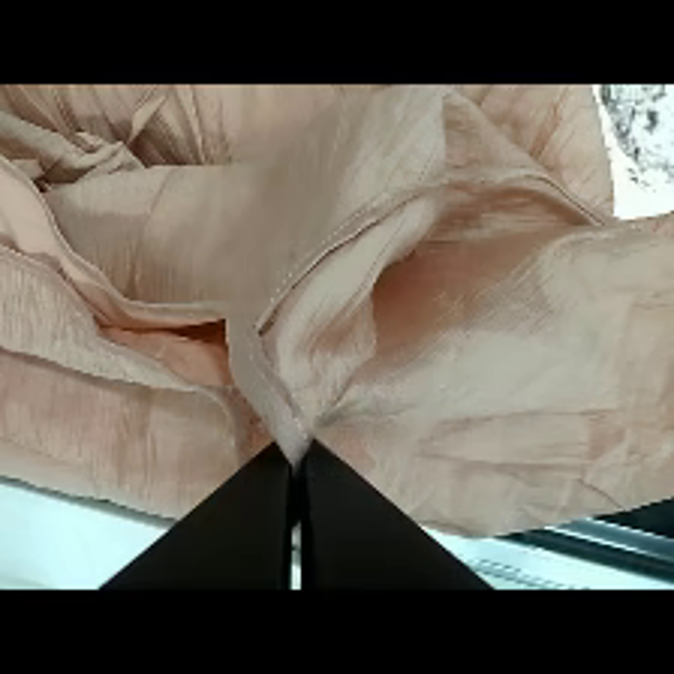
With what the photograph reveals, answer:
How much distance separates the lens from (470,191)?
0.337 m

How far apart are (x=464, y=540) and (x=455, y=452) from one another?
61mm

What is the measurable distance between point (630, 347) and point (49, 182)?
1.013 ft

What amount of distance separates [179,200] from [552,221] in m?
0.191

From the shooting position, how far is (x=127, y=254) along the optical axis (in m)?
0.360

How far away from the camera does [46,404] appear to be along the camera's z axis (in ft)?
1.318

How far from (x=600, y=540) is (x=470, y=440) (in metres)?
0.097

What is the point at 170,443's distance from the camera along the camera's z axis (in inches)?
15.44

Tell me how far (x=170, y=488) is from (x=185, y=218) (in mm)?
153

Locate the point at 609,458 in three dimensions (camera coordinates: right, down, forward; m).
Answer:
(0.167, 0.045, 0.364)

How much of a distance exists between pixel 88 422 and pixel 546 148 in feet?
0.947

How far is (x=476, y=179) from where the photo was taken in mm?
333

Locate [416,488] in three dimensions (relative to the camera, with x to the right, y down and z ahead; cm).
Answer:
(6.6, 6.1, 36.6)

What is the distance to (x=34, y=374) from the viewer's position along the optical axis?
397 mm

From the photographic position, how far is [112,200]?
1.176 ft

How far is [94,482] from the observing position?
415 mm

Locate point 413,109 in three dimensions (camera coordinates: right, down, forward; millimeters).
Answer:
(46, -100, 262)

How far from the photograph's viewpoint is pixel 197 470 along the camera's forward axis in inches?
15.45
